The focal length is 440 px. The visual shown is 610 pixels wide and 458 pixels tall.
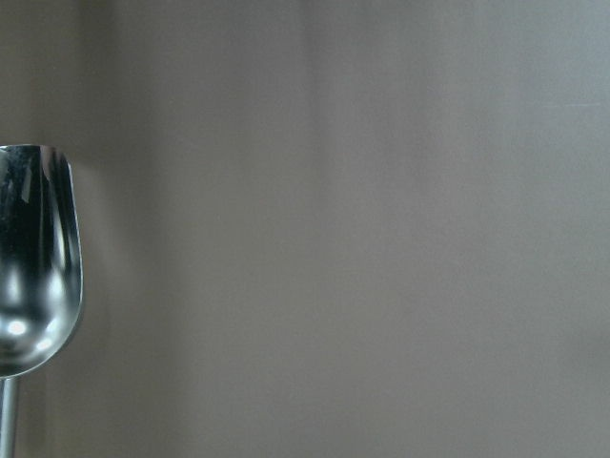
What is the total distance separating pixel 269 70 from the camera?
30.2cm

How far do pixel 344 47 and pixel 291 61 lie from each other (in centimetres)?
3.8

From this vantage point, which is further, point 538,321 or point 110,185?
point 538,321

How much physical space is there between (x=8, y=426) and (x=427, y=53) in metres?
0.362

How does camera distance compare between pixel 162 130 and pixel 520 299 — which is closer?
pixel 162 130

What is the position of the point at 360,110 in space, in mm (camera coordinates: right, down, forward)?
(38, -82, 307)

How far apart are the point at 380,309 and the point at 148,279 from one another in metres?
0.167

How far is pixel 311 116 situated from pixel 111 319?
19.9 cm

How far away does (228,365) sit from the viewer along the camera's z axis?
1.040 ft

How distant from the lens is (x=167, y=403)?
0.317 m

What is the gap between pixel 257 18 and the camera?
29.8cm

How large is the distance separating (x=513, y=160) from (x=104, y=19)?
0.298 meters

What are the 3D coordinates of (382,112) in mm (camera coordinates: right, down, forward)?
(53, -81, 308)

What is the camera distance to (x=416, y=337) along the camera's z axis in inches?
12.70

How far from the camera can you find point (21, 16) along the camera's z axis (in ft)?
0.952

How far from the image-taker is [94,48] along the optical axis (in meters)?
0.294

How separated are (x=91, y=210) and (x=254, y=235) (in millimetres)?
113

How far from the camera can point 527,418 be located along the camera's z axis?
1.091ft

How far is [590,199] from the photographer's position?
0.321 m

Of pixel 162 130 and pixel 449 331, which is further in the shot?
pixel 449 331

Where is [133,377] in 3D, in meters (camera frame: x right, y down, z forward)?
(-0.123, 0.107, 0.314)
